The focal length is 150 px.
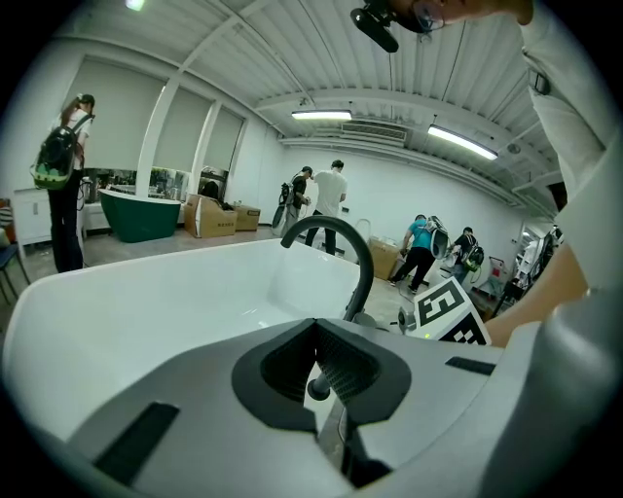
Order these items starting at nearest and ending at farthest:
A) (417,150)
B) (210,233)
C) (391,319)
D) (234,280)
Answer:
(234,280), (391,319), (210,233), (417,150)

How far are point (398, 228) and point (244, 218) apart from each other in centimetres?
331.0

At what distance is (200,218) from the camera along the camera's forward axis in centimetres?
192.4

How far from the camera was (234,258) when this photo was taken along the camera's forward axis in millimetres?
730

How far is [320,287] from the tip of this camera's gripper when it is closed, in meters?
0.957

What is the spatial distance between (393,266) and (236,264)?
2430 millimetres

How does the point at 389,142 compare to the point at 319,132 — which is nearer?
the point at 389,142

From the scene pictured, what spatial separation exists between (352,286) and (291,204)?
180.1 centimetres

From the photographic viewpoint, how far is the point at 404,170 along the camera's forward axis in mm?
2700

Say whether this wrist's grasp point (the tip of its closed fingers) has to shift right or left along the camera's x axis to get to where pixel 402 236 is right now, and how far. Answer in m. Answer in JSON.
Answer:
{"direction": "right", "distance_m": 1.972}

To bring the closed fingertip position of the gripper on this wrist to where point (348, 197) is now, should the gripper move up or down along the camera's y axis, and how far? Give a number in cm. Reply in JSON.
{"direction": "up", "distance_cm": 121.6}

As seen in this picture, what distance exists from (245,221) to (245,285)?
246.7 centimetres

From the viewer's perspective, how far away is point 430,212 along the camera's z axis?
2.628 metres

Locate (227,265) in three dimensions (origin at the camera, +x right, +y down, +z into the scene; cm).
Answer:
(-43.9, 9.0, 69.5)

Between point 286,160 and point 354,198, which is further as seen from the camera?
point 286,160

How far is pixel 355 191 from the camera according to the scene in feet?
10.458

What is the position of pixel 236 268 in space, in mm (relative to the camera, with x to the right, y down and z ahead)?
(-418, 117, 749)

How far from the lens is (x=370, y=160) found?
116.12 inches

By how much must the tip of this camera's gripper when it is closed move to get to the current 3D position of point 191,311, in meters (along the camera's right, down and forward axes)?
(-0.566, 0.243, 0.423)

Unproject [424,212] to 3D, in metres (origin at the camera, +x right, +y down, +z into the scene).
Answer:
(2.423, -0.759, 2.677)

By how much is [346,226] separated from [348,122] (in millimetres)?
3180

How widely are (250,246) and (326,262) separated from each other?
529 mm

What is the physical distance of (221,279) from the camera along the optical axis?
0.671m

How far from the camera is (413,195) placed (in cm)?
272.4

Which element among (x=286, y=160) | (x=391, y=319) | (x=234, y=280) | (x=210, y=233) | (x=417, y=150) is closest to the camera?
(x=234, y=280)

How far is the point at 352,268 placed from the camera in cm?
100.9

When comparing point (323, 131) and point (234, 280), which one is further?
point (323, 131)
